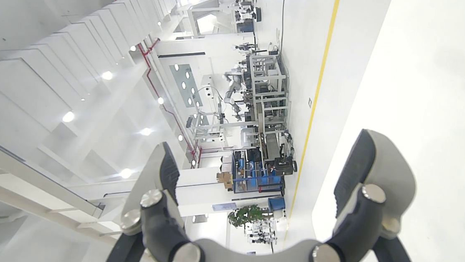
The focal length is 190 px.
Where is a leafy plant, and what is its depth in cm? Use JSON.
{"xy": [245, 216], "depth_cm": 594.5}
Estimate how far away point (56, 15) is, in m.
3.08
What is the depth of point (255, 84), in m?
4.17
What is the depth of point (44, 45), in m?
2.48
